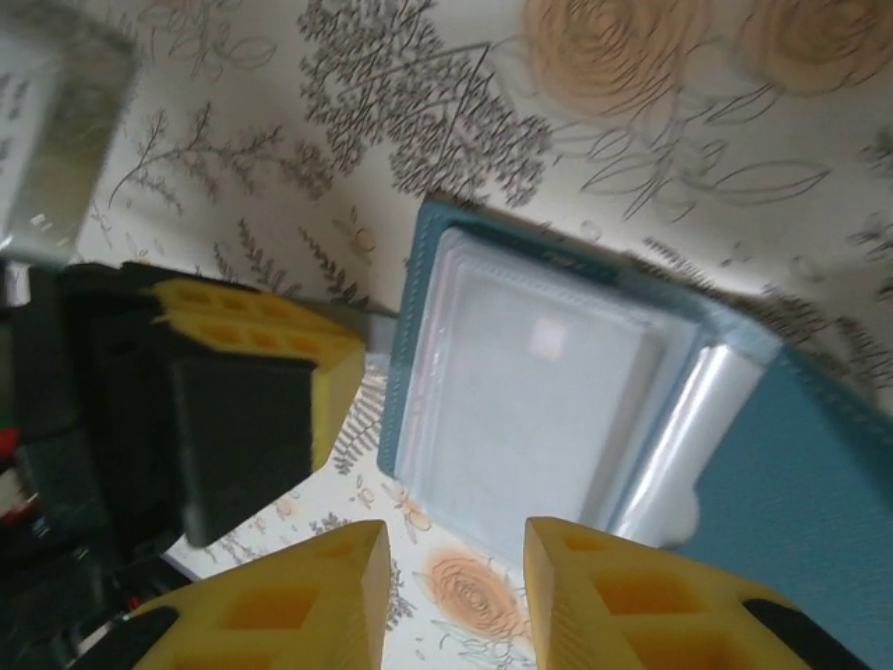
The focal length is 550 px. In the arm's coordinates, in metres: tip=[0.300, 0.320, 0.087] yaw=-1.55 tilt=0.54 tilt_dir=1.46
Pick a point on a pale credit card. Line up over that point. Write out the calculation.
Pale credit card: at (537, 391)
Spot straight below the gripper: (571, 398)
Offset right in the image ≈ -0.009 m
Offset up in the image ≈ -0.001 m
Image right, in the arm's axes = (cos(yaw), sin(yaw)) = (cos(-1.55), sin(-1.55)) = (0.021, -1.000)
Image up, in the arm's axes = (-sin(yaw), cos(yaw)) = (1.000, 0.021)
Move = offset right × image right + offset up × image up = -0.009 × (0.021, -1.000) + (-0.001) × (1.000, 0.021) = (-0.001, 0.009) m
New position = tip + move = (0.300, 0.320) + (-0.001, 0.009) = (0.299, 0.329) m
Length of the move = √((-0.001)² + 0.009²) = 0.009 m
Lined up before moving (within 0.02 m)? 0.009 < 0.02, so yes
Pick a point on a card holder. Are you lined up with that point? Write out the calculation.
Card holder: at (408, 328)
Spot straight below the gripper: (571, 398)
Offset right in the image ≈ -0.056 m
Offset up in the image ≈ 0.006 m
Image right, in the arm's axes = (cos(yaw), sin(yaw)) = (cos(-1.55), sin(-1.55)) = (0.021, -1.000)
Image up, in the arm's axes = (-sin(yaw), cos(yaw)) = (1.000, 0.021)
Move = offset right × image right + offset up × image up = -0.056 × (0.021, -1.000) + 0.006 × (1.000, 0.021) = (0.005, 0.056) m
New position = tip + move = (0.300, 0.320) + (0.005, 0.056) = (0.305, 0.376) m
Length of the move = √(0.005² + 0.056²) = 0.056 m
Lined up (within 0.02 m)? 0.056 ≥ 0.02, so no
